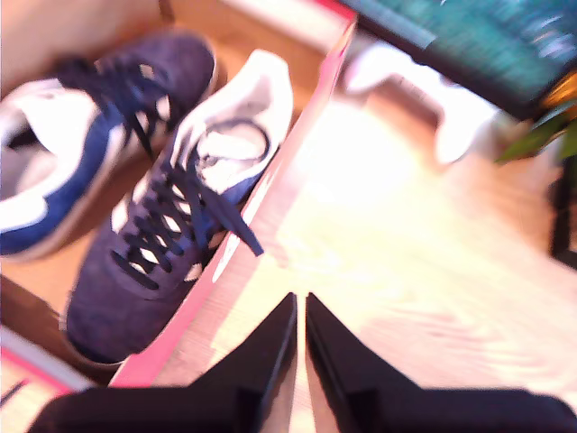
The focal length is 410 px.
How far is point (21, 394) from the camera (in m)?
0.314
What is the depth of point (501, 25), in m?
0.299
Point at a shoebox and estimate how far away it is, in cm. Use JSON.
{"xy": [313, 65], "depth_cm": 39.1}
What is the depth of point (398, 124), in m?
0.469
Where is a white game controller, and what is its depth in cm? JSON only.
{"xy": [462, 110], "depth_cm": 42.9}
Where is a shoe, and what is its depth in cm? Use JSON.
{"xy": [149, 254], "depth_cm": 30.2}
